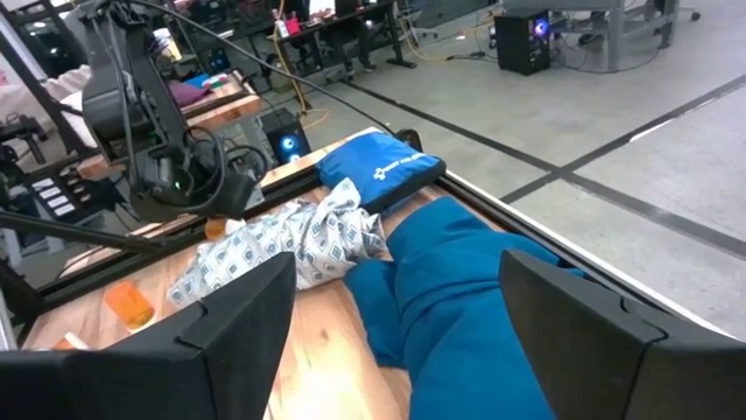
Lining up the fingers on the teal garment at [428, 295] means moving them 43 millimeters to the right and 150 millimeters down.
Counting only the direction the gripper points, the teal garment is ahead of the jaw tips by 214 millimeters.
